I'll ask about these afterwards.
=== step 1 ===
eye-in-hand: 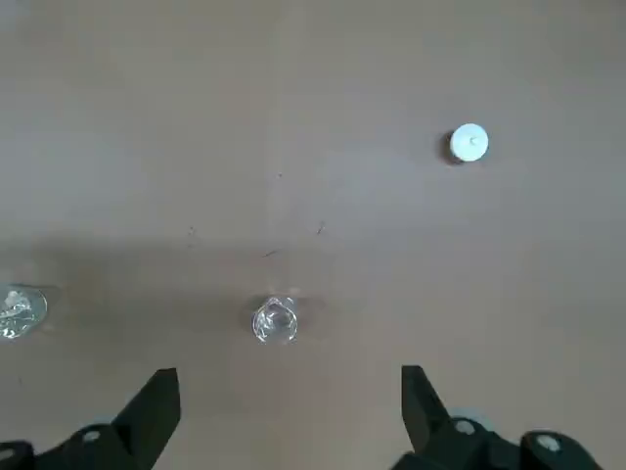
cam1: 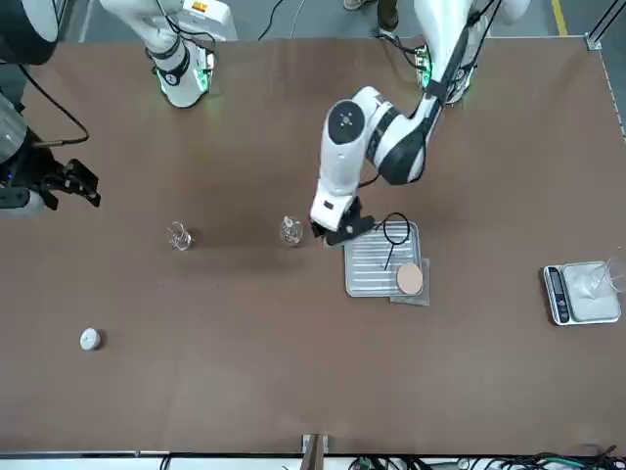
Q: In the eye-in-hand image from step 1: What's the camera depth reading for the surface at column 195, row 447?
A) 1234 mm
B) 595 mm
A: B
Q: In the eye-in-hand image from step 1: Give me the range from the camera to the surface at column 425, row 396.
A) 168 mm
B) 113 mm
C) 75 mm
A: B
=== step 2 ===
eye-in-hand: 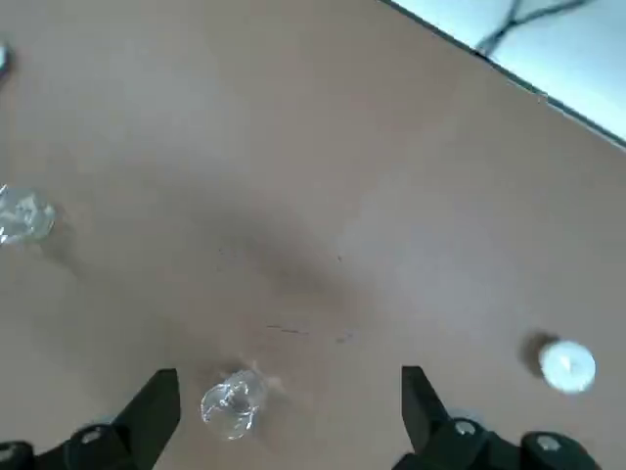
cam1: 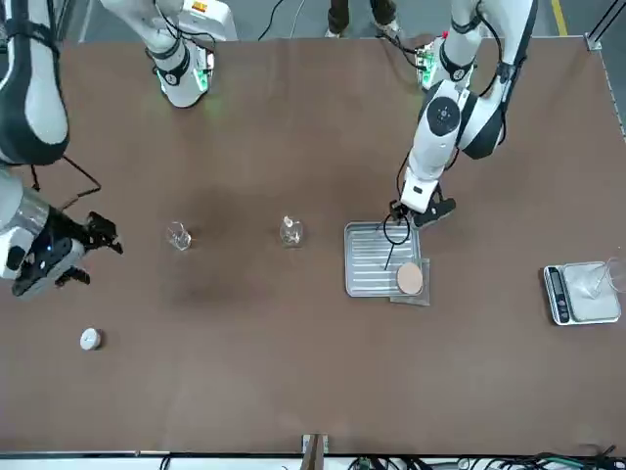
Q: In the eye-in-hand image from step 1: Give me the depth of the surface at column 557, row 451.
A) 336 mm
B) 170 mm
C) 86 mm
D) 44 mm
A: C
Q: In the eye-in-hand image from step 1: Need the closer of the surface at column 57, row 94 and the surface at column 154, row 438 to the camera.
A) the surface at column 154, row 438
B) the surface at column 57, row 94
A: A
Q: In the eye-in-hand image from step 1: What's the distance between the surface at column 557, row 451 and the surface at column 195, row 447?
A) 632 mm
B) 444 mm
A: A
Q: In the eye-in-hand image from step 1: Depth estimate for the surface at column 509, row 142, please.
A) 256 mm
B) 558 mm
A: B
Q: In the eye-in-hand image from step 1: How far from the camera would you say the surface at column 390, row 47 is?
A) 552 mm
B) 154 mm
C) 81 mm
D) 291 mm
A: A
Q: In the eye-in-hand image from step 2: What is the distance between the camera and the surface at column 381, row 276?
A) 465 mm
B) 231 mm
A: A
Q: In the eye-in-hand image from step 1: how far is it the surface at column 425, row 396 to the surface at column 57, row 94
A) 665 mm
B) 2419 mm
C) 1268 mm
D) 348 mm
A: A
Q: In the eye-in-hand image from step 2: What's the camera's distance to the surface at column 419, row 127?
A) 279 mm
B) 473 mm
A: B
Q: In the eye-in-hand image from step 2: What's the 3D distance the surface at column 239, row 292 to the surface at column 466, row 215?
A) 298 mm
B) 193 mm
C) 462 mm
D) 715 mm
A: A
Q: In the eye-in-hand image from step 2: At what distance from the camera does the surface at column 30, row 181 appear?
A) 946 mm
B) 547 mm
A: B
